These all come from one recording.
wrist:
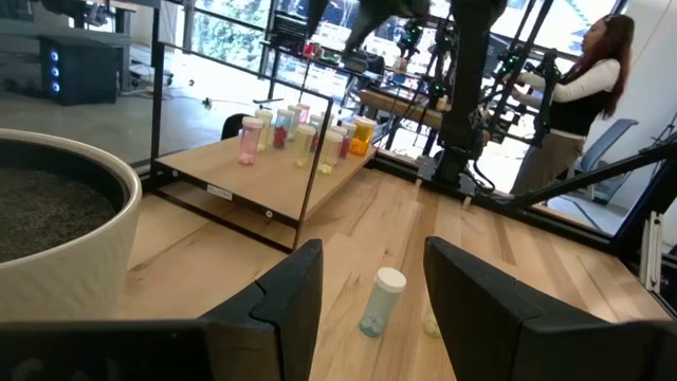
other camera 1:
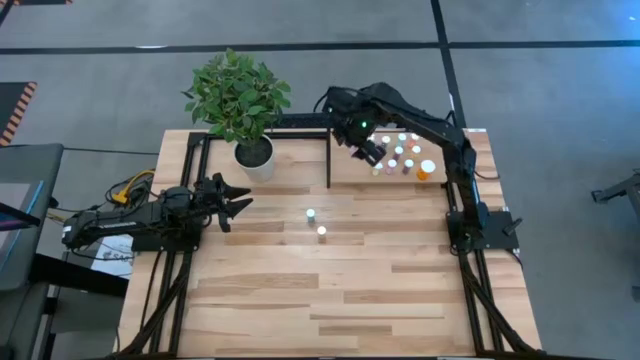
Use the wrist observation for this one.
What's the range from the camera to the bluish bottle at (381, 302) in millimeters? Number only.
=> 304
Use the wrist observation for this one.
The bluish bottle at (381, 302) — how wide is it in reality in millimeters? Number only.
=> 22
